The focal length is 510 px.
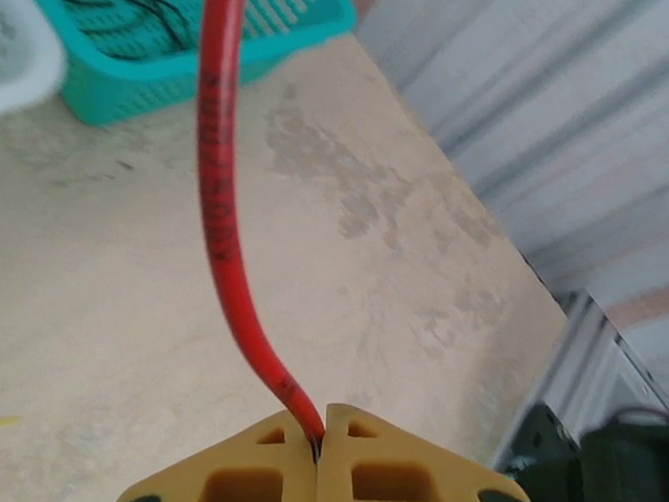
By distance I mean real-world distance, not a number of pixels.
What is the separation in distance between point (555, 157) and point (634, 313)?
0.219m

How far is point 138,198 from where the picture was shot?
37.0cm

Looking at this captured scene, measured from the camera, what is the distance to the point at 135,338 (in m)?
0.327

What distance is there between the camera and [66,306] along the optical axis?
12.24 inches

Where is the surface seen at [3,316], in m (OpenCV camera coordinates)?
(-0.195, 0.039, 0.289)

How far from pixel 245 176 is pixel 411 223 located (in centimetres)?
18.8

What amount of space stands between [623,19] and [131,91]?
48.7 cm

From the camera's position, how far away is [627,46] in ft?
1.741

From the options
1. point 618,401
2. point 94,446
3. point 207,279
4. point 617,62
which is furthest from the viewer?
point 618,401

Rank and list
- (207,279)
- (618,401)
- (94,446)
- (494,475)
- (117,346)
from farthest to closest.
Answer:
(618,401) > (207,279) > (117,346) > (94,446) > (494,475)

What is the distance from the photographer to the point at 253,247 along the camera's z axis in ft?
1.345

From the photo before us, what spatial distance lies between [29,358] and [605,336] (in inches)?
24.83

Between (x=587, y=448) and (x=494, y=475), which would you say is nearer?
(x=494, y=475)

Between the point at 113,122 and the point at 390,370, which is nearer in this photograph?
the point at 113,122

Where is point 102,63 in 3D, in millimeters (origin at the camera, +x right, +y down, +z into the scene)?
(-129, -104, 274)

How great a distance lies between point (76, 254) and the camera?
12.89 inches

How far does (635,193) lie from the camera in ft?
1.922

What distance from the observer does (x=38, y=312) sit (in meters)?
0.301

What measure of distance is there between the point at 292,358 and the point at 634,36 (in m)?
0.469

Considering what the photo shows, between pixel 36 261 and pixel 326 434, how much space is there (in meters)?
0.299

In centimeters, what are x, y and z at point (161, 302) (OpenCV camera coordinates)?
(-12.0, 3.5, 34.7)

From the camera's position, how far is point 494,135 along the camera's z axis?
650mm

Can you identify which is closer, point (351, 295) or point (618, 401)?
point (351, 295)
